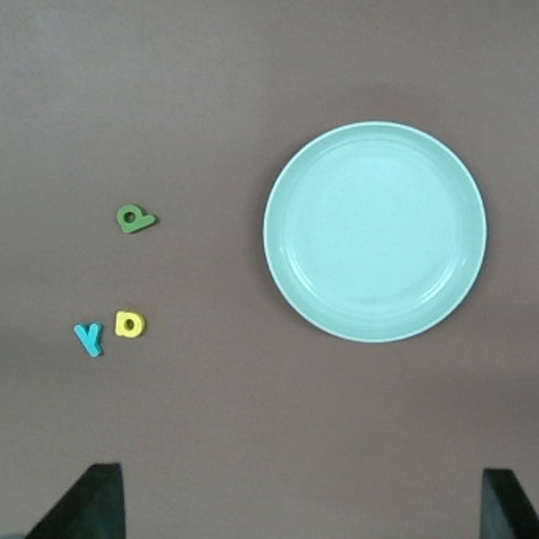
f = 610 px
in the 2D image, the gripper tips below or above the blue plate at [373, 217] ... below
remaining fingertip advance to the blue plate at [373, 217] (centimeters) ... 40
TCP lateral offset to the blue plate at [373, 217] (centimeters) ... 4 right
